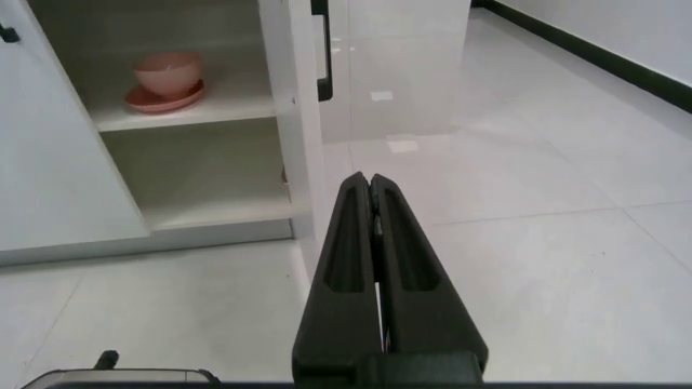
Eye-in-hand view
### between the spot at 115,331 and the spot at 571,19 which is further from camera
the spot at 571,19

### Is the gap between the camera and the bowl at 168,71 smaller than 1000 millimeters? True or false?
true

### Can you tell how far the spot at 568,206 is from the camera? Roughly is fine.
1051 millimeters

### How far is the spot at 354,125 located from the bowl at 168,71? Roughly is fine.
782 millimeters

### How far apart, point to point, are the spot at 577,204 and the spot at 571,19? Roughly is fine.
1474 millimeters

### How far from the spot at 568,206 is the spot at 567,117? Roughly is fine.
539 millimeters

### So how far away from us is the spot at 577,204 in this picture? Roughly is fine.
1058 millimeters

